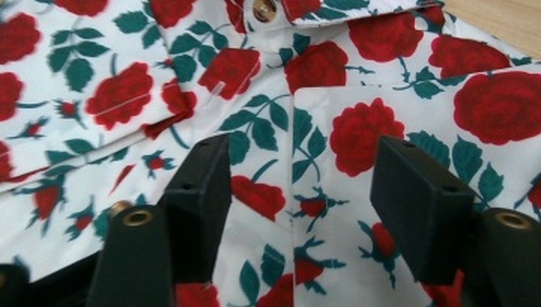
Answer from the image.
Prompt: Tell me whether the surface at 196,253 is closer to the camera than the surface at 45,270.
Response: Yes

Prompt: Is the separation between the surface at 137,234 and the camera under 2 inches?
Response: No

Prompt: The surface at 187,29 is how far from the camera?
Response: 7.0 inches

Prompt: Depth to the surface at 84,8, please.
Response: 7.2 inches

Prompt: Is the separation between the surface at 44,212 and the camera under 8 inches?
Response: Yes

Prompt: What's the camera's distance to the surface at 404,106?
Response: 6.0 inches

